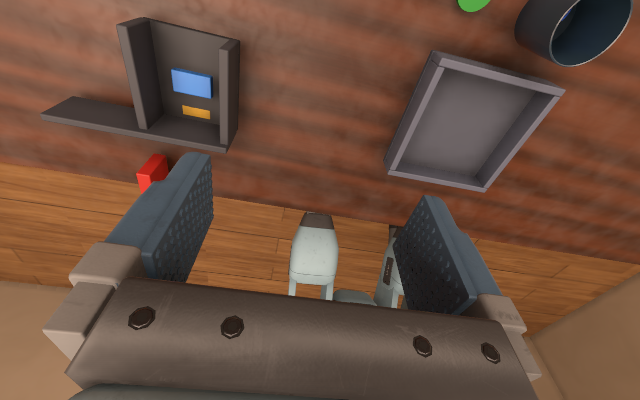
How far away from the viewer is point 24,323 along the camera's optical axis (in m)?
1.890

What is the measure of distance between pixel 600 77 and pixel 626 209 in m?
0.342

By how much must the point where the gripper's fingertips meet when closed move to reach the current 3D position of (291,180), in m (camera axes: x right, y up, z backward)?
(-0.050, 0.039, -0.378)

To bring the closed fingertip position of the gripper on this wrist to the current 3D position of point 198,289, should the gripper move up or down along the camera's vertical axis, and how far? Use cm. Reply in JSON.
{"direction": "down", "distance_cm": 1.7}

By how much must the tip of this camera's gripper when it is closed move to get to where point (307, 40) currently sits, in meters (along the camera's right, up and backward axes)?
(-0.014, 0.213, -0.228)

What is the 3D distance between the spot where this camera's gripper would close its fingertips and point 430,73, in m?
0.318

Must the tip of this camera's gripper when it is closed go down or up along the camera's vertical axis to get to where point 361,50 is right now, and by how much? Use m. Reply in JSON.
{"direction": "up", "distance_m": 0.204}

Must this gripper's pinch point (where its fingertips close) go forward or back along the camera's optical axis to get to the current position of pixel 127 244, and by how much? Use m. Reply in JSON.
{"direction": "back", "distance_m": 0.058}

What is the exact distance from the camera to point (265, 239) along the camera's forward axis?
175.1 cm

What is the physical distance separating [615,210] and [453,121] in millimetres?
444

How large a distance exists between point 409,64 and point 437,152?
15.5 centimetres

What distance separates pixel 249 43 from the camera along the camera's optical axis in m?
0.362

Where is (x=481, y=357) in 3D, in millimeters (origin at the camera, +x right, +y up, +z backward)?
(38, -37, -65)

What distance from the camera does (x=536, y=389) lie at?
2.333m

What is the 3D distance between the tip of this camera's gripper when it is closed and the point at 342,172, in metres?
0.373

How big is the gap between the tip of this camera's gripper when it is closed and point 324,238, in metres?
0.653

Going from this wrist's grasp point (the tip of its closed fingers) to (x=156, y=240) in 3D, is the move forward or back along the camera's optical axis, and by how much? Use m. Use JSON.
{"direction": "back", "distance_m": 0.054}

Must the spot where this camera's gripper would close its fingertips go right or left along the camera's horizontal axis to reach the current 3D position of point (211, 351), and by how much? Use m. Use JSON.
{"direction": "left", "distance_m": 0.018}

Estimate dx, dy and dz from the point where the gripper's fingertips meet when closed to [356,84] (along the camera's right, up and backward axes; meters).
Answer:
(0.056, 0.170, -0.265)

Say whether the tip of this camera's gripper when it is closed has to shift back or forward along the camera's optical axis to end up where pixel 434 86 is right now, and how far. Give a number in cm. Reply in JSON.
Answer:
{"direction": "forward", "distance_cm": 22.5}
